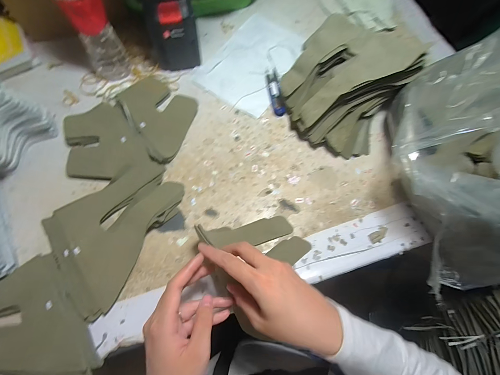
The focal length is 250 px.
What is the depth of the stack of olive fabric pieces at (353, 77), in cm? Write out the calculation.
Opposite edges: (393, 27), (317, 146)
Real size ≈ 21.7 cm
Apparent size = √((393 - 317)² + (146 - 27)²) = 141 px
Distance = focal length × real size / apparent size = 250 × 21.7 / 141 = 38.5 cm
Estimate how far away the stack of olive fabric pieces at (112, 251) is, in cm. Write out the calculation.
Opposite edges: (55, 261), (184, 190)
Real size ≈ 20.1 cm
Apparent size = √((184 - 55)² + (261 - 190)²) = 147 px
Distance = focal length × real size / apparent size = 250 × 20.1 / 147 = 34.2 cm
